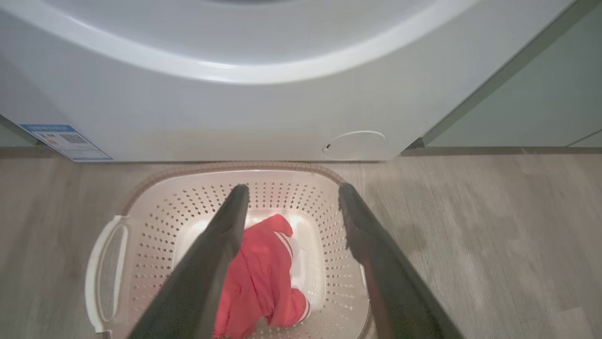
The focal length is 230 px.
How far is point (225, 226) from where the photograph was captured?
85 millimetres

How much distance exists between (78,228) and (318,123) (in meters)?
0.447

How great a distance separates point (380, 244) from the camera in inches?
2.92

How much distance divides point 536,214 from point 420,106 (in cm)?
51.5

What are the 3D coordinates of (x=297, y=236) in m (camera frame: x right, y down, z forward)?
(-0.003, 0.133, 0.422)

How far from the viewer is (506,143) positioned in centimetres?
47.0

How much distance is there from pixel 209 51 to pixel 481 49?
0.909 ft

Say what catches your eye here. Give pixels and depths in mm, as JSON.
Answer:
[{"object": "blue sticker", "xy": [65, 141], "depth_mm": 346}, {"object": "basket", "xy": [141, 236], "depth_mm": 297}, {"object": "clothes", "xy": [264, 277], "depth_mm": 332}]

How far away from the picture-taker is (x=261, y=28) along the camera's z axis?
0.218 metres

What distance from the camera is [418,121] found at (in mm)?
352

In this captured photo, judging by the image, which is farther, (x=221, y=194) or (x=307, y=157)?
(x=307, y=157)

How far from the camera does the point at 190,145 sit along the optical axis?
14.89 inches

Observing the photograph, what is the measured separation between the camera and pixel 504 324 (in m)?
0.420

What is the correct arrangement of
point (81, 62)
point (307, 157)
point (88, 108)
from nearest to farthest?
point (81, 62)
point (88, 108)
point (307, 157)

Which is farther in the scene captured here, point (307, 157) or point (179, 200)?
point (307, 157)

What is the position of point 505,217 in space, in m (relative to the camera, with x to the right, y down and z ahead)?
(0.483, 0.127, 0.523)

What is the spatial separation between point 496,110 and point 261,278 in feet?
1.425

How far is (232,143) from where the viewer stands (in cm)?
38.0
